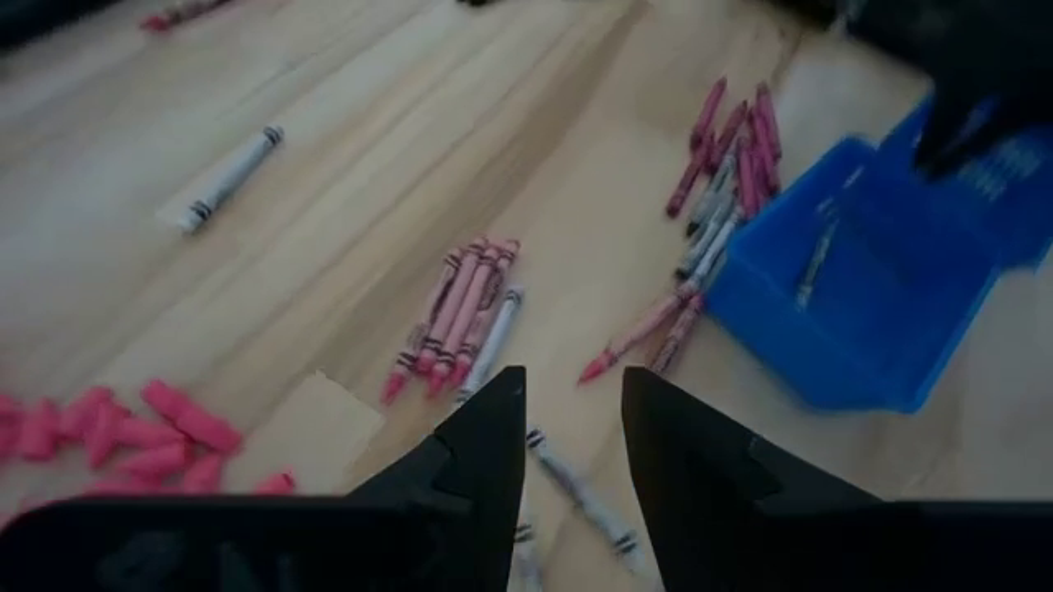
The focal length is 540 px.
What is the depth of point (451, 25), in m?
0.388
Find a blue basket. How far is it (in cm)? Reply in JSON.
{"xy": [890, 319], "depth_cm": 33.3}
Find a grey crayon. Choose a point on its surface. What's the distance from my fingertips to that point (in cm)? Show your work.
Where the fingertips would meet: at (579, 394), depth ≈ 11.0 cm
Grey crayon: at (203, 208), depth ≈ 26.8 cm
Forward = object depth - fingertip depth = 26.8 - 11.0 = 15.8 cm
Right of the fingertips ≈ -17.6 cm
Down from the fingertips ≈ -6.6 cm
Total distance = √(forward² + right² + down²) = √(15.8² + (-17.6)² + (-6.6)²) = 24.6 cm
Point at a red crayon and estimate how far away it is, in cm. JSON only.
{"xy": [510, 247], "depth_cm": 29.7}
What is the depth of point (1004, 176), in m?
0.406
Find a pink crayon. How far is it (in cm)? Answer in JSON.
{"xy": [451, 306], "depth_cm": 27.1}
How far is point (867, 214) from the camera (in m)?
0.345
